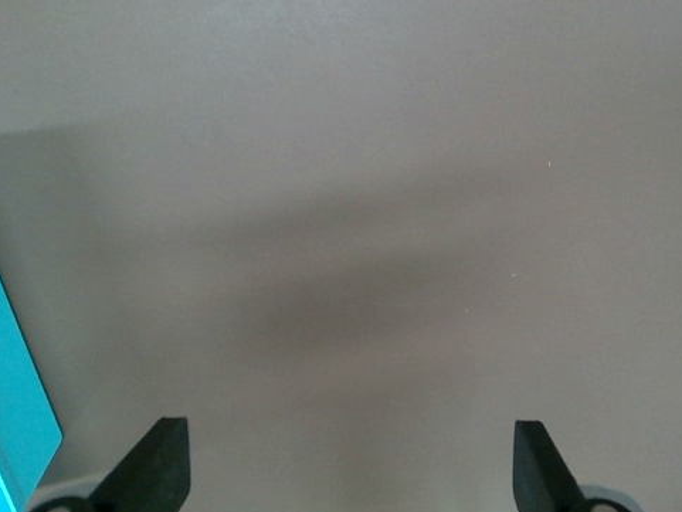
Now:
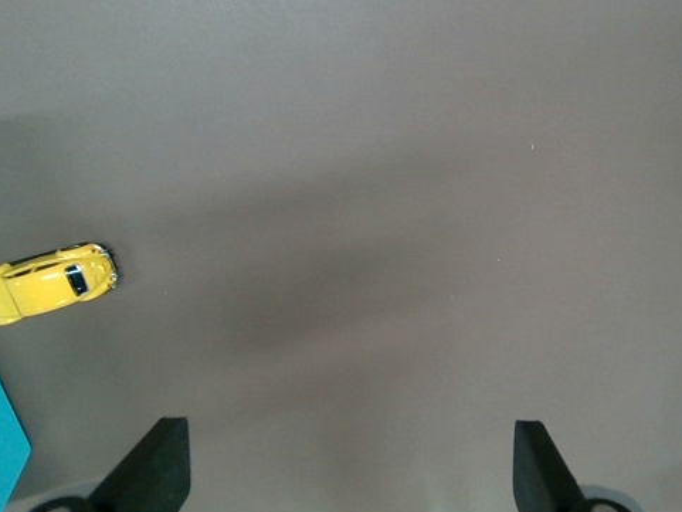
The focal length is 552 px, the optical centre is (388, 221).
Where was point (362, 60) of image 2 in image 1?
[381, 77]
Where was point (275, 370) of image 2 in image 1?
[292, 375]
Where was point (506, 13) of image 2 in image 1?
[525, 32]
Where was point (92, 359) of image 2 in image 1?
[121, 356]
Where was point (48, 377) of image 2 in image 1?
[80, 372]
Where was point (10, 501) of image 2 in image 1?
[40, 486]
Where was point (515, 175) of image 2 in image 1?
[532, 191]
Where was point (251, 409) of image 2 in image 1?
[268, 412]
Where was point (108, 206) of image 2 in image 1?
[139, 212]
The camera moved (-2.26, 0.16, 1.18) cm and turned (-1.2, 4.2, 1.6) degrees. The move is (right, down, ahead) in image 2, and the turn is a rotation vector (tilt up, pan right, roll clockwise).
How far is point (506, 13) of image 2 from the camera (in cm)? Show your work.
In image 1: (525, 32)
Lens distortion: small
Corrected for the turn = (525, 32) rotated by (1.2, -4.2, -1.6) degrees = (478, 19)
Shift in x = 478 - 506 = -28 px
Pixels from centre = 478 - 388 = 90 px
Depth = (focal length * move right - pixels from centre * move ahead) / shift = (552 * (-2.26) - 90 * 1.18) / (-28) = (-1247.52 - 106.2) / (-28) = -1353.72 / (-28) = 48.3 cm
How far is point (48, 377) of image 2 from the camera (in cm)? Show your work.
In image 1: (80, 372)
Lens distortion: small
Corrected for the turn = (80, 372) rotated by (1.2, -4.2, -1.6) degrees = (31, 376)
Shift in x = 31 - 48 = -17 px
Pixels from centre = 31 - 388 = -357 px
Depth = (focal length * move right - pixels from centre * move ahead) / shift = (552 * (-2.26) - (-357) * 1.18) / (-17) = (-1247.52 - (-421.26)) / (-17) = -826.26 / (-17) = 48.6 cm
